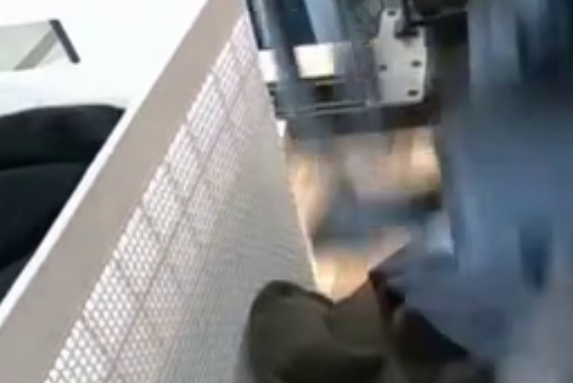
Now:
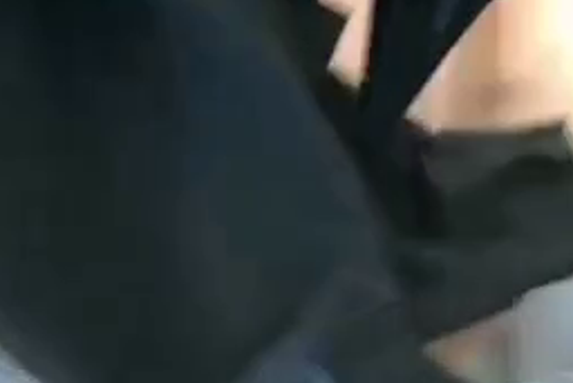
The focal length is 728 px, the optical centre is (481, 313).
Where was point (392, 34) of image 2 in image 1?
moved
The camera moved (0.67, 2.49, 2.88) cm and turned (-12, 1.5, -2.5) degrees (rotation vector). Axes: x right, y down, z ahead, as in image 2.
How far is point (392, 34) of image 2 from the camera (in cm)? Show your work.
Same point in image 1: it moved, so can't triangulate
Depth ≈ 25.3 cm
